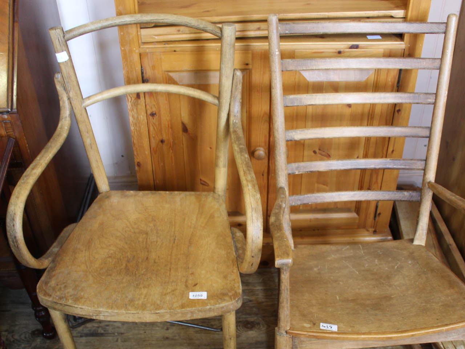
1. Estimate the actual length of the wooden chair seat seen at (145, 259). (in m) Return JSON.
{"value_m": 0.41}
